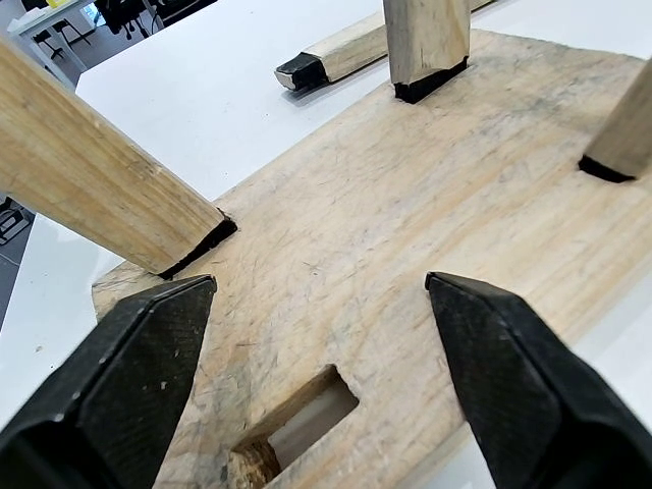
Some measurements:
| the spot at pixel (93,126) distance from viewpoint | 108 mm |
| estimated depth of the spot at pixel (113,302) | 138 mm |
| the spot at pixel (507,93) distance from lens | 137 mm |
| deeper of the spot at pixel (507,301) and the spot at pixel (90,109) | The spot at pixel (90,109) |
